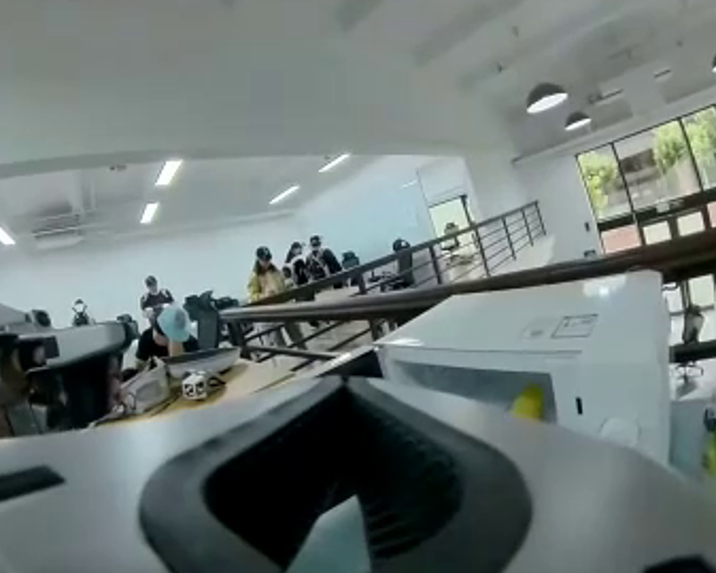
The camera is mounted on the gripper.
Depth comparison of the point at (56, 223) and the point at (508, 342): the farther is the point at (56, 223).
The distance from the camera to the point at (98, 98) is 4.8 ft.
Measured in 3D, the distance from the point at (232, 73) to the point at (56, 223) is 15.9 ft.
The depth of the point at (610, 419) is 0.9 ft.
